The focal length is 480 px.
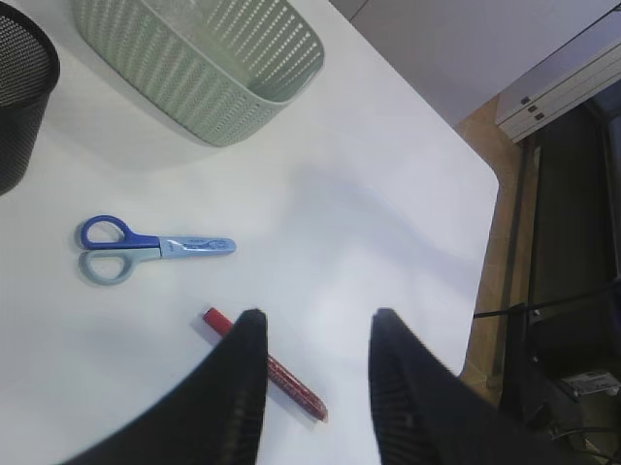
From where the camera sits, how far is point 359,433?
0.409m

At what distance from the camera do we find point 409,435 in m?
0.081

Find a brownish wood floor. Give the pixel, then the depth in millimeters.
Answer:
(497, 254), 2041 millimeters

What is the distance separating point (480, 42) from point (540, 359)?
0.872m

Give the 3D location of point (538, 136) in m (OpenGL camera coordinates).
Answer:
(1.310, 0.467, -2.785)

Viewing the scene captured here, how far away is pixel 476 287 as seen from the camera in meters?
0.613

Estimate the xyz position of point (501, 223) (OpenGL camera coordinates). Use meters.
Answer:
(0.863, -0.031, -2.184)

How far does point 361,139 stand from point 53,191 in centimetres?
36.9

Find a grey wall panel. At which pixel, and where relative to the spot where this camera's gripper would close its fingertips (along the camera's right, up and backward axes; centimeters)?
(437,49), offset (31.8, 45.8, -110.7)

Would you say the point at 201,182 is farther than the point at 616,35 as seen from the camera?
No

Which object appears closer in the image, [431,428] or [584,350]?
[431,428]

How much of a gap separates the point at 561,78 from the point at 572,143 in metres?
0.709

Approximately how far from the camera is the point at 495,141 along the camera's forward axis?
2.570m

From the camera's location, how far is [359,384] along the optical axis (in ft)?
1.418

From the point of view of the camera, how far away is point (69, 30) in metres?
0.421

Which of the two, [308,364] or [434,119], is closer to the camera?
[308,364]

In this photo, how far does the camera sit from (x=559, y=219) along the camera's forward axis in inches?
93.25

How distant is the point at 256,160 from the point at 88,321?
22.5 centimetres

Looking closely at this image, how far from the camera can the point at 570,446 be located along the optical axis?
549mm
